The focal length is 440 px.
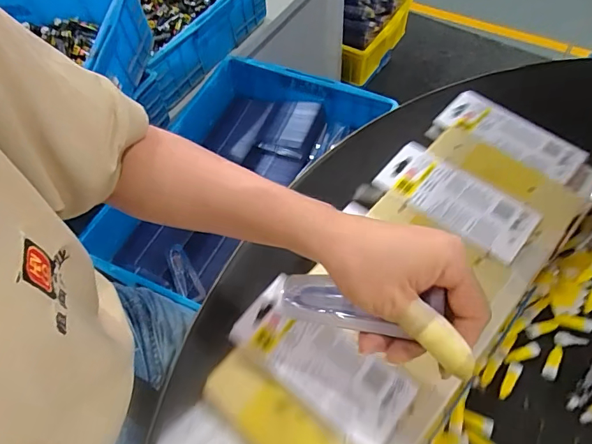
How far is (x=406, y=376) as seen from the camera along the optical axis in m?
0.376

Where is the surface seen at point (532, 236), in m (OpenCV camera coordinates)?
(0.238, 0.015, 0.444)

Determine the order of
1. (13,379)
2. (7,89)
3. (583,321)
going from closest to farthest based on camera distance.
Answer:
(13,379), (7,89), (583,321)

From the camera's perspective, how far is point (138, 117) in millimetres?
335

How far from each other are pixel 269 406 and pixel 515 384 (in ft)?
0.744

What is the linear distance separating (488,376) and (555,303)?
0.358 feet

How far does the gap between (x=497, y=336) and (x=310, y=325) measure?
174 mm

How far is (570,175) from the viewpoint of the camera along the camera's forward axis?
0.496m

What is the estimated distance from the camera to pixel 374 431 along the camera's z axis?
1.163 ft

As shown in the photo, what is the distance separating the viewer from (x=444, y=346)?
0.238m

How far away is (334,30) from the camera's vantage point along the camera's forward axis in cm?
132.0

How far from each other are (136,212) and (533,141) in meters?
0.454

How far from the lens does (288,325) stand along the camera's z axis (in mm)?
399

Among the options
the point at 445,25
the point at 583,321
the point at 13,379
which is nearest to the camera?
the point at 13,379

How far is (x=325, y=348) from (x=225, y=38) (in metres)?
0.764

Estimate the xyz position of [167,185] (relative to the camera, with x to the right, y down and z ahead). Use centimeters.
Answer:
(-9.7, -2.7, 33.1)

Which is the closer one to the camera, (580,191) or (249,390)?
(249,390)

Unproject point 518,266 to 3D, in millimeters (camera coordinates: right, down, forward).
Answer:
(217, 43, 429)

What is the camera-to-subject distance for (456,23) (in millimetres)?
1962

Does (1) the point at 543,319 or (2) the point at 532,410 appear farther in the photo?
(1) the point at 543,319

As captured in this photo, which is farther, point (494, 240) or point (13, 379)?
point (494, 240)

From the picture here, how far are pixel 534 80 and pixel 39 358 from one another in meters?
0.680

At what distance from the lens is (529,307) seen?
43.3 cm
